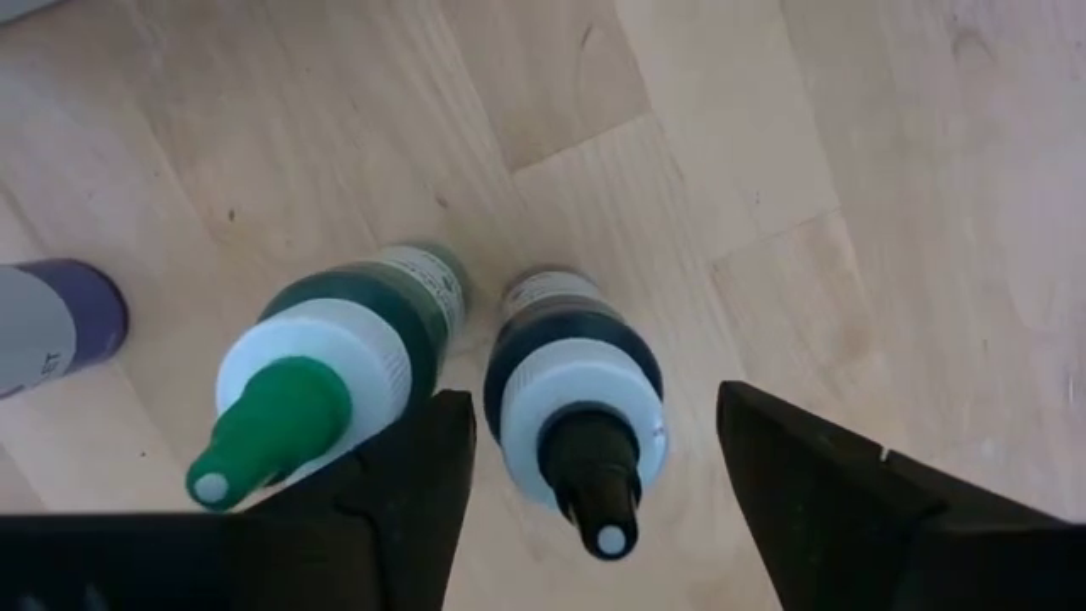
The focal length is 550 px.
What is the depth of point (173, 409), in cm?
17.9
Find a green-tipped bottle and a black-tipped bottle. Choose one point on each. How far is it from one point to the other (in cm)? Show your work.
Green-tipped bottle: at (321, 399), depth: about 7.3 cm
Black-tipped bottle: at (579, 404), depth: about 8.5 cm
Gap across the image: about 3.5 cm
Depth gap = 8.5 - 7.3 = 1.2 cm
Distance = sqrt(gap across the image^2 + depth gap^2) = sqrt(3.5^2 + 1.2^2) = 3.7 cm
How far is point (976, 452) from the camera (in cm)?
19.8
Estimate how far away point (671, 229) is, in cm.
17.8
